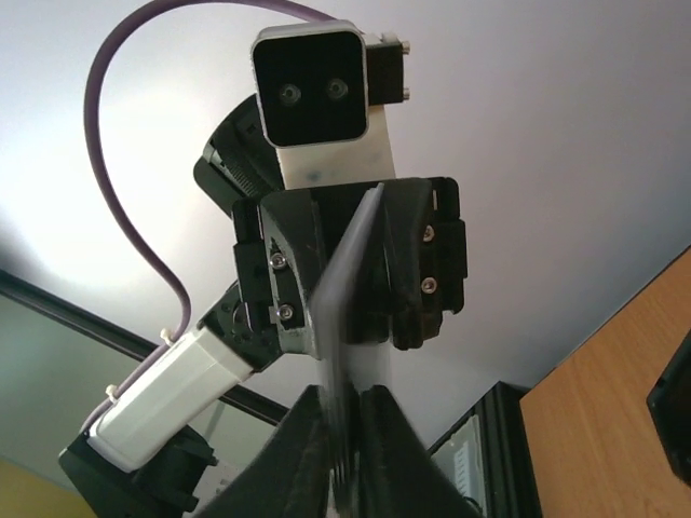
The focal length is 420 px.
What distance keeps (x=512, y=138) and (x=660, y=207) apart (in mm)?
192

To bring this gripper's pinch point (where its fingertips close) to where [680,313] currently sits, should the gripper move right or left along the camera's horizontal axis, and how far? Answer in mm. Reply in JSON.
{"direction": "right", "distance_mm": 318}

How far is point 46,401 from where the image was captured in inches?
41.80

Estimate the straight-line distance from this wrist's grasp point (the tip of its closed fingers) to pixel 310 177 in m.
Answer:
0.115

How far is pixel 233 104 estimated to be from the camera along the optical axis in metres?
0.517

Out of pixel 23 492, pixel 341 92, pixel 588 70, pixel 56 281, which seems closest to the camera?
pixel 341 92

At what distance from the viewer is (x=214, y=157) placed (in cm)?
25.1

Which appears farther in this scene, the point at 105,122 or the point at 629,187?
the point at 105,122

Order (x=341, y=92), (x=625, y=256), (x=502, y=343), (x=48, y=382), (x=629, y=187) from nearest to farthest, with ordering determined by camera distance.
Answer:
(x=341, y=92) → (x=629, y=187) → (x=625, y=256) → (x=502, y=343) → (x=48, y=382)

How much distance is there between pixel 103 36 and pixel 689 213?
2.395 feet

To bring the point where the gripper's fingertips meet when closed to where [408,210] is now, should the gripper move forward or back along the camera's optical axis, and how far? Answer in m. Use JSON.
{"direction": "forward", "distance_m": 0.050}

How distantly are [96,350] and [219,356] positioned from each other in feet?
2.503

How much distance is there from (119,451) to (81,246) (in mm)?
463

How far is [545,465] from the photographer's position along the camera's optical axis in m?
0.468

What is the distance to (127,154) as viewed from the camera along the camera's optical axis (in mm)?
584

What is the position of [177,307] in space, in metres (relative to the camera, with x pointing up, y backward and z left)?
(-0.086, -0.725, 0.288)

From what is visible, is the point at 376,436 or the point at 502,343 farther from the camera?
the point at 502,343

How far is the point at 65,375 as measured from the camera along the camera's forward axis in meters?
0.982

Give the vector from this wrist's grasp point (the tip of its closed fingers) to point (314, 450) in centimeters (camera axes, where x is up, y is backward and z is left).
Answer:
(0.4, 3.3, 0.6)

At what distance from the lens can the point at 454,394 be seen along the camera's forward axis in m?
0.700

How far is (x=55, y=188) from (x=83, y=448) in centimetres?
46.0

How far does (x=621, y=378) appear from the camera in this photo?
16.85 inches

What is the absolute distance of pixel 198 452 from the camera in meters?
0.402

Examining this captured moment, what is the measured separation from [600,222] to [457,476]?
0.419 metres

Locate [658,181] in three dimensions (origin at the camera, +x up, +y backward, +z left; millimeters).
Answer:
(85, -473, -355)

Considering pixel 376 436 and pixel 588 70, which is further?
pixel 588 70

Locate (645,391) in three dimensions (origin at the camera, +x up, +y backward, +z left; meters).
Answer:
(-0.127, -0.394, -0.283)
